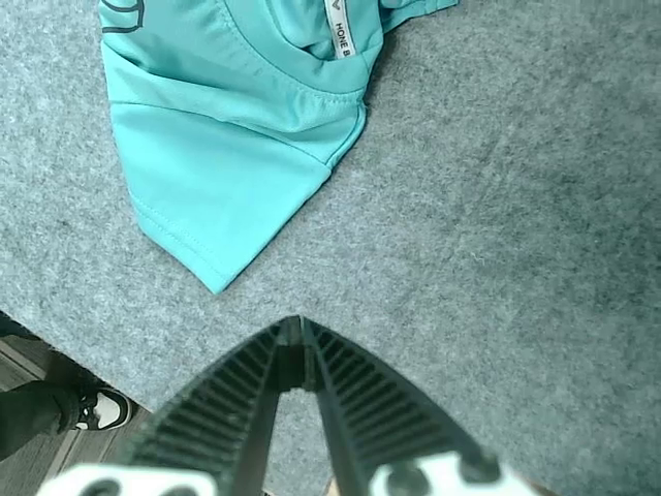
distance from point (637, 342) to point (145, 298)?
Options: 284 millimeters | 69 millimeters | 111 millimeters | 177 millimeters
284 millimeters

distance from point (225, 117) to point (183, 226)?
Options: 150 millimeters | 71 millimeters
71 millimeters

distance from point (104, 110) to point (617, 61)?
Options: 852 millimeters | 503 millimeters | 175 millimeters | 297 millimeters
297 millimeters

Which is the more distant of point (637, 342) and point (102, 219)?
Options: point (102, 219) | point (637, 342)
point (102, 219)

